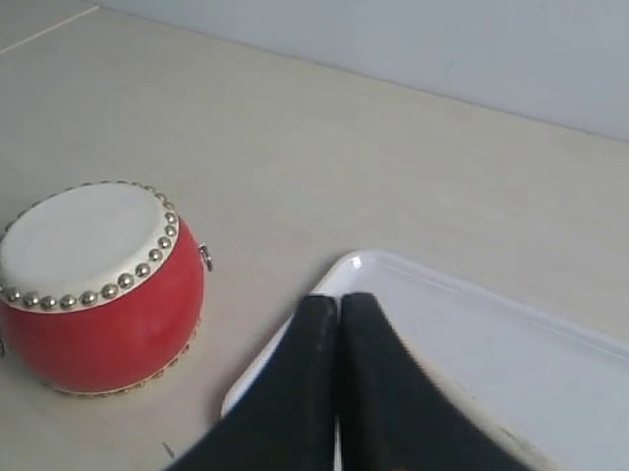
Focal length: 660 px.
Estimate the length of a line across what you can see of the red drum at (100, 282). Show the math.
True size ≈ 14.2 cm
Edge pixels: (94, 185), (108, 392)
Size in the image = √((108 − 94)² + (392 − 185)²) = 207 px
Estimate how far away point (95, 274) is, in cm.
40.7
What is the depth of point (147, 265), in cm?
41.9
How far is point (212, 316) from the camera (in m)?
0.510
